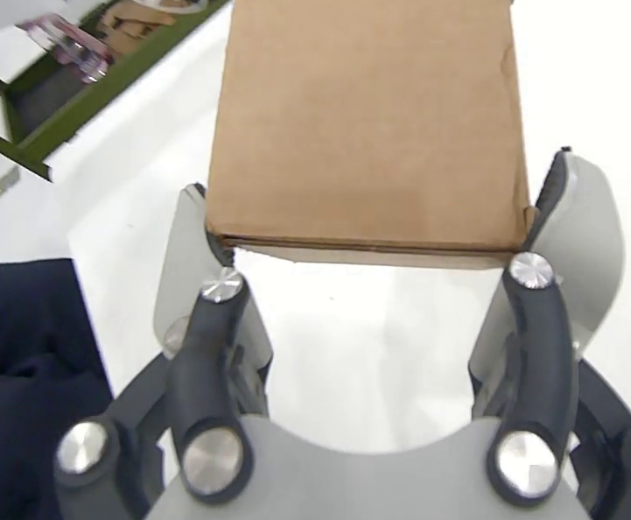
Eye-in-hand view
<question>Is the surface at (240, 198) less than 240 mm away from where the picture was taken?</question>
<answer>yes</answer>
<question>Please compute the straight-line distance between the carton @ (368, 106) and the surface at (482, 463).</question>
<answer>approx. 77 mm</answer>
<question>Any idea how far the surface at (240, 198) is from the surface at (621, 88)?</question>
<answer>approx. 300 mm</answer>
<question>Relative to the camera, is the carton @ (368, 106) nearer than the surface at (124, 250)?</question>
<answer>yes</answer>
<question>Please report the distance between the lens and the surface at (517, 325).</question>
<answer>approx. 76 mm</answer>
